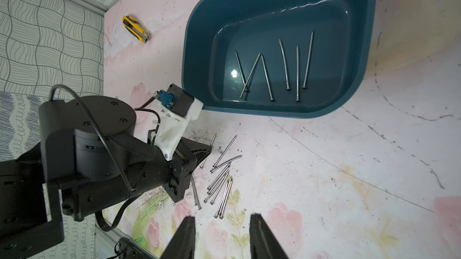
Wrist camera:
What's the distance between the gripper's fingertips and the storage box at (197, 56)? Answer in centimeters.

27.6 centimetres.

How far must the end effector move forward until its tips are level with the nails at (223, 194)? Answer in centimeters.

17.2 centimetres.

Which side of the fingers is the nails at (223, 194) on, and how far over? Answer in centimeters.

0.3 centimetres right.

